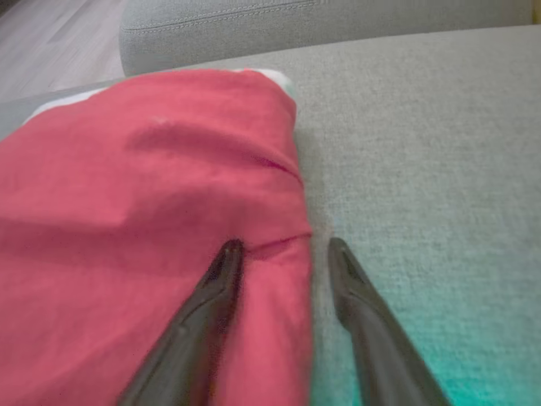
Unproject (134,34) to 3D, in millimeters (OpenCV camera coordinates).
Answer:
(-185, -230, 398)

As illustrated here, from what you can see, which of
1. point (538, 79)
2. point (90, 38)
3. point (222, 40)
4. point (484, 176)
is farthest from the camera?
point (90, 38)

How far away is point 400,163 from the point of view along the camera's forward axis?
0.394 ft

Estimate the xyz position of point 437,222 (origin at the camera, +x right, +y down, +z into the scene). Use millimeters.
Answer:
(62, 7, 100)

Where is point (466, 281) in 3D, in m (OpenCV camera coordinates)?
(0.065, 0.026, 0.087)

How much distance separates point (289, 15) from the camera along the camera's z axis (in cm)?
34.8

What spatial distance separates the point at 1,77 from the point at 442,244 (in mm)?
1833

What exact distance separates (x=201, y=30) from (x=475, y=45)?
319 millimetres

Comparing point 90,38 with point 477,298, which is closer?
point 477,298

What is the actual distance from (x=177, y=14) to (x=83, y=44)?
1218 mm

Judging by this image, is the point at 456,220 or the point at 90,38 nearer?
the point at 456,220

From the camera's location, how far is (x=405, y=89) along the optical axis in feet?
0.50

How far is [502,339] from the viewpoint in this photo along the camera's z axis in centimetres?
7.5

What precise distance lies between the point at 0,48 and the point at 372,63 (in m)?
2.14

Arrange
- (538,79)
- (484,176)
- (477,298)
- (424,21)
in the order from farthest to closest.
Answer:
(424,21), (538,79), (484,176), (477,298)

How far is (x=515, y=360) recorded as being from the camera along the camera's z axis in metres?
0.07

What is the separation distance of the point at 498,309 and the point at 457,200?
4.4 centimetres

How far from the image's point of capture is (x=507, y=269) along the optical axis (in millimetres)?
86

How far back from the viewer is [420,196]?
108 millimetres

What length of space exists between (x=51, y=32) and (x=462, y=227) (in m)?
1.99

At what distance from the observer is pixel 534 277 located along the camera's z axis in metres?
0.08

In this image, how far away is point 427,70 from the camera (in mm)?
161

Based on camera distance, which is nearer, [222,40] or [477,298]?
[477,298]
